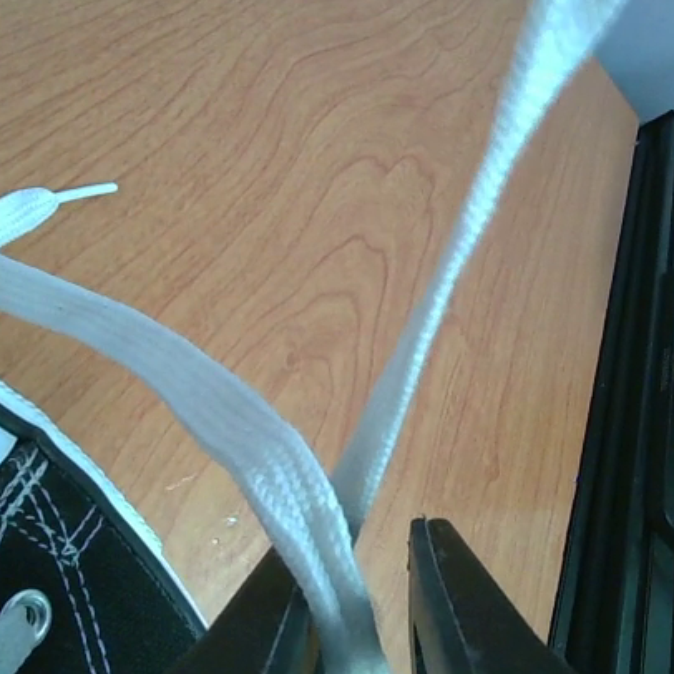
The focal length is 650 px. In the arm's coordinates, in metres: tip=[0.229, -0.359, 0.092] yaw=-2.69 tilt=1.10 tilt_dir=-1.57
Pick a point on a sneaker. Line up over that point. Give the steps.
Sneaker: at (10, 591)
Where the gripper would land: (190, 592)
Offset right in the picture ≈ -0.037 m
Offset up in the picture ≈ -0.003 m
Picture right, in the arm's axes = (cos(yaw), sin(yaw)) = (cos(-2.69), sin(-2.69)) = (-0.900, -0.436)
Picture up, in the arm's axes = (-sin(yaw), cos(yaw)) = (0.436, -0.900)
Move = offset right × picture right + offset up × picture up = -0.037 × (-0.900, -0.436) + (-0.003) × (0.436, -0.900) = (0.032, 0.019) m
New position = tip + move = (0.229, -0.359) + (0.032, 0.019) = (0.261, -0.340) m
Distance to move = √(0.032² + 0.019²) = 0.037 m
Lined up before moving (within 0.02 m)? 0.037 ≥ 0.02, so no
